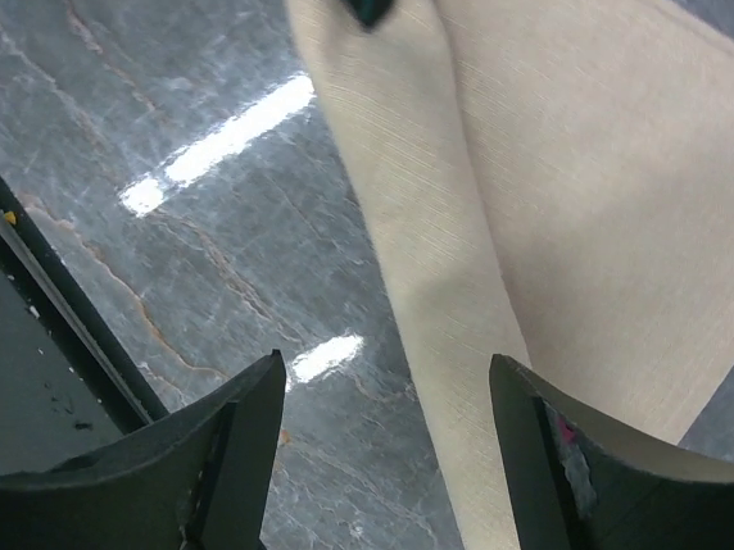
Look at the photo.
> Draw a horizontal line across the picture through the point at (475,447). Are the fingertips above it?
Yes.
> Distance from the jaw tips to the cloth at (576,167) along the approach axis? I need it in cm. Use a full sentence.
To be level with the cloth at (576,167), the gripper must still advance 8.7 centimetres.
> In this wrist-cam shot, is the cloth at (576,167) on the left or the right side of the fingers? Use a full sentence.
To reach the cloth at (576,167), the hand has to go right.
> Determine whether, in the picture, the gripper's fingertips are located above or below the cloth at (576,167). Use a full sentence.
In the picture, the gripper's fingertips are below the cloth at (576,167).
